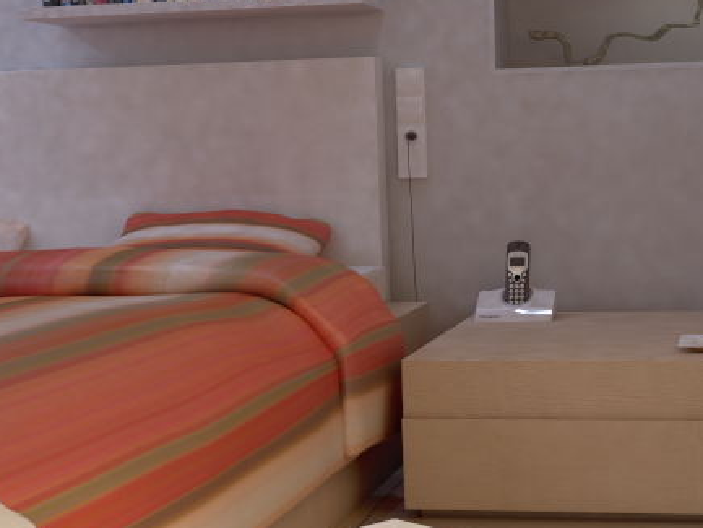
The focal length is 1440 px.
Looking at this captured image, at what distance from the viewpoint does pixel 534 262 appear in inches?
148

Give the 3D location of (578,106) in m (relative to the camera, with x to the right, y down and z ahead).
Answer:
(0.59, -0.41, 3.70)

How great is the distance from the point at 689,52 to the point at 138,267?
1.79 meters

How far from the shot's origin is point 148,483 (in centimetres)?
187

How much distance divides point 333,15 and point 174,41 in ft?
1.48

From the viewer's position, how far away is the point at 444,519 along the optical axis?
2917mm

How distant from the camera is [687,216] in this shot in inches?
144

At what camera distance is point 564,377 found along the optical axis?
9.27 ft

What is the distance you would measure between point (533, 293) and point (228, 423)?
61.4 inches

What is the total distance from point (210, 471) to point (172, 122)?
6.51 feet

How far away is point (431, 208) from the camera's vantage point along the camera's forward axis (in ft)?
12.6

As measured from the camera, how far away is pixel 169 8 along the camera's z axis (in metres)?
3.73

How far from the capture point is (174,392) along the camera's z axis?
2075mm

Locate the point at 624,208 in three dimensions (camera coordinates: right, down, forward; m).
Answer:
(0.71, -0.14, 3.69)

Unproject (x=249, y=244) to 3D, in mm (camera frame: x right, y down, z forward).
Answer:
(-245, -46, 3528)

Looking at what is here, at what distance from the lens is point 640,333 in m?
3.17

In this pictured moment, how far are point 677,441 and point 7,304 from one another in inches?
50.4

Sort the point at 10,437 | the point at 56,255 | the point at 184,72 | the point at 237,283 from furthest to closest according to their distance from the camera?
the point at 184,72 → the point at 56,255 → the point at 237,283 → the point at 10,437

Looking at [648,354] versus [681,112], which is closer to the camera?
[648,354]

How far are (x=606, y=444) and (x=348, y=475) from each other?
0.54 m

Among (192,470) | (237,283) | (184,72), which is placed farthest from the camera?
(184,72)

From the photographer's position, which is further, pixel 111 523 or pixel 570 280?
pixel 570 280

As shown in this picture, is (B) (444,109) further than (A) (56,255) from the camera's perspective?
Yes
